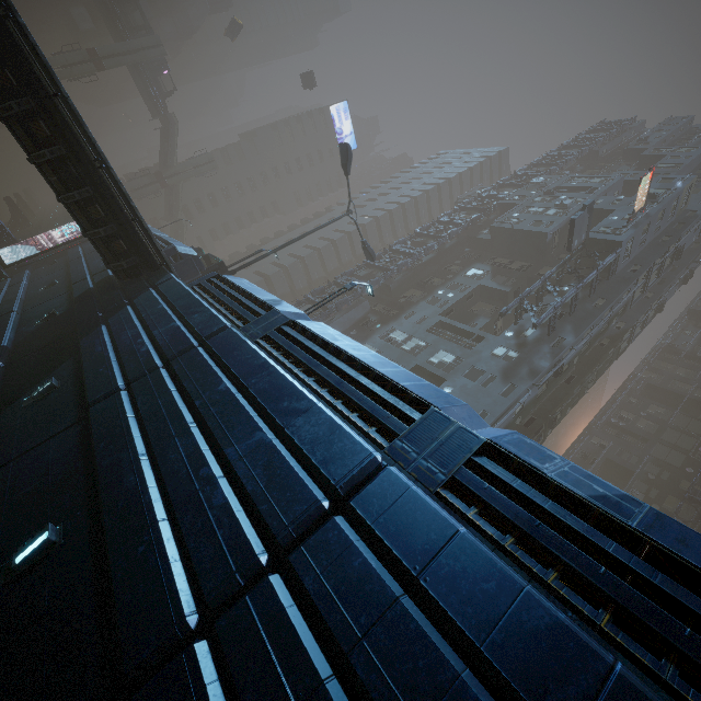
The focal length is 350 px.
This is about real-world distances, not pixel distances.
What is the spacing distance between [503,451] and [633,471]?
49006 millimetres

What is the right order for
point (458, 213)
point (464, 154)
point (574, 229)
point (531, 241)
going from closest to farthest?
point (574, 229) < point (531, 241) < point (458, 213) < point (464, 154)

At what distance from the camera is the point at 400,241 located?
132 ft

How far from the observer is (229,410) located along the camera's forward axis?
6.45 m

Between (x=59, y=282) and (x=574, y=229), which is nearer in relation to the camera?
(x=59, y=282)

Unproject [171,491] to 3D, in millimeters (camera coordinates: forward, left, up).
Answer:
(5320, 2718, -2136)

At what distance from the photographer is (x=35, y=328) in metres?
13.5

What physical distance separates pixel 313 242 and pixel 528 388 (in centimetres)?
4134

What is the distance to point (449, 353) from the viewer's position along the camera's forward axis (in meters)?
27.5

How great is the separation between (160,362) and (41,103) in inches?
387

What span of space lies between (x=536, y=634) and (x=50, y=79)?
18.6 m

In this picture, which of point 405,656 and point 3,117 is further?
point 3,117

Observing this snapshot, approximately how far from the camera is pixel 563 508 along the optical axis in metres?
4.23

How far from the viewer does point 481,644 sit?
3096 mm

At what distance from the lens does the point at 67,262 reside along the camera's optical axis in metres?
21.7

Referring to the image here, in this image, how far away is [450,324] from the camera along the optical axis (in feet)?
99.5

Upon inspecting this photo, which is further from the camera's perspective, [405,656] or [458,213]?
[458,213]

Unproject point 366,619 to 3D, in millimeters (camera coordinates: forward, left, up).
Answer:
(3451, -156, -2648)

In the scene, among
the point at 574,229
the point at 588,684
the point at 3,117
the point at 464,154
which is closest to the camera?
the point at 588,684

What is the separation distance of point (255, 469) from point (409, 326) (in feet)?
89.8

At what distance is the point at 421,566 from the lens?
369 cm

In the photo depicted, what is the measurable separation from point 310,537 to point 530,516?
266 cm

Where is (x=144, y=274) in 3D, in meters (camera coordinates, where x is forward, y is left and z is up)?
(14.52, 8.55, 3.15)
